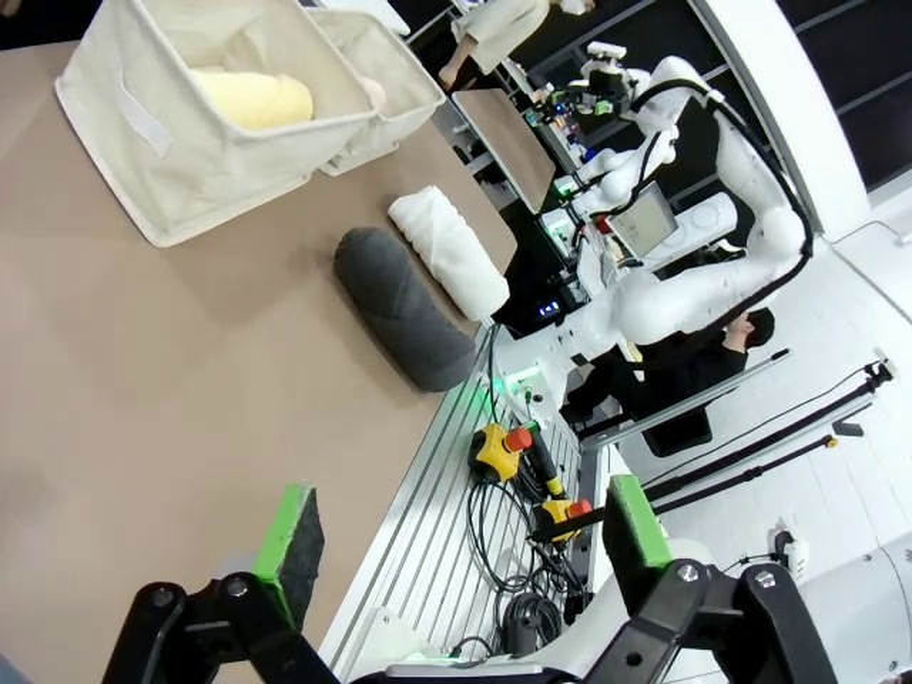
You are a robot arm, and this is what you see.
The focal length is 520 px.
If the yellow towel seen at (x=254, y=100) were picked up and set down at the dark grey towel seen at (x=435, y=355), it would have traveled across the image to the right.
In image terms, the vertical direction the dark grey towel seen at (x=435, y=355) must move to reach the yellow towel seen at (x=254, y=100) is up.
